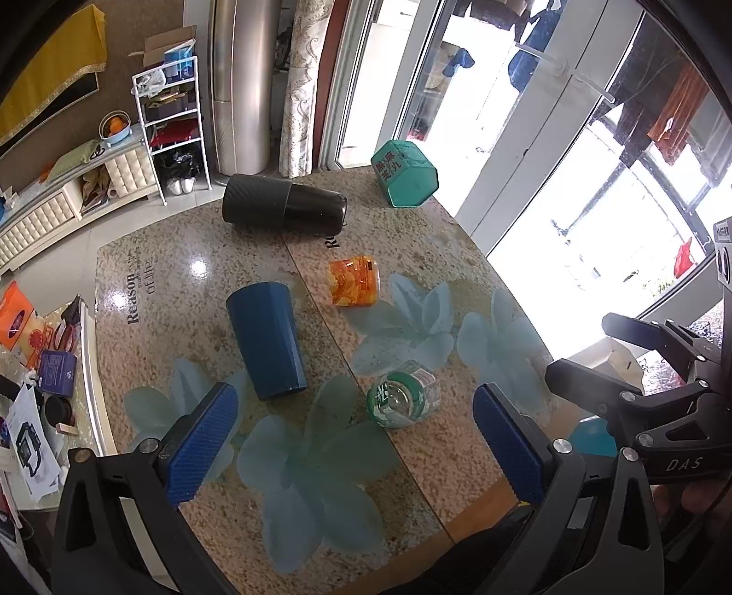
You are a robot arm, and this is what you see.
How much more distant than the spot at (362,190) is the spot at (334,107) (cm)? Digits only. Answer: 84.8
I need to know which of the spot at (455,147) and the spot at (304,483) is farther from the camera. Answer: spot at (455,147)
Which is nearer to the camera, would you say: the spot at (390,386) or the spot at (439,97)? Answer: spot at (390,386)
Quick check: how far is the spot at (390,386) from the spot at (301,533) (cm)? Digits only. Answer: 20.0
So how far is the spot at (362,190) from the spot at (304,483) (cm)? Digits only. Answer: 48.9
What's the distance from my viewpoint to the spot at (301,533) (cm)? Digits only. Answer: 22.4
